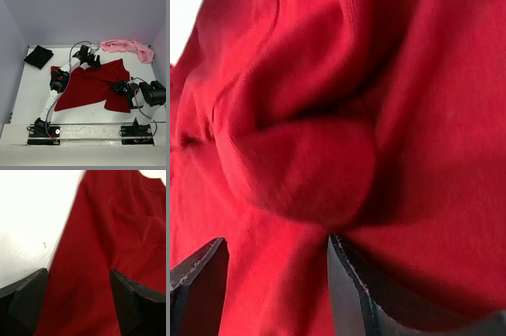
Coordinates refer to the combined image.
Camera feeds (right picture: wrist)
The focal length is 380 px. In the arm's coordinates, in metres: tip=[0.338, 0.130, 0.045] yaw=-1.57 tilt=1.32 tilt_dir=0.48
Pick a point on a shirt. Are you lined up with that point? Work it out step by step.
Shirt: pixel (441, 108)
Spot straight below the gripper: (321, 246)
Offset right in the image ≈ 0.062 m
Offset up in the image ≈ 0.039 m
Image right, in the arm's axes = (cos(yaw), sin(yaw)) = (cos(-1.57), sin(-1.57)) = (0.001, -1.000)
Image up, in the arm's axes = (-sin(yaw), cos(yaw)) = (1.000, 0.001)
Move = offset right × image right + offset up × image up = 0.062 × (0.001, -1.000) + 0.039 × (1.000, 0.001) = (0.039, -0.062) m
Target = tip + move = (0.338, 0.130) + (0.039, -0.062) = (0.377, 0.068) m
Distance to move = √(0.039² + (-0.062)²) = 0.073 m
Lined up (within 0.02 m)? 0.073 ≥ 0.02, so no
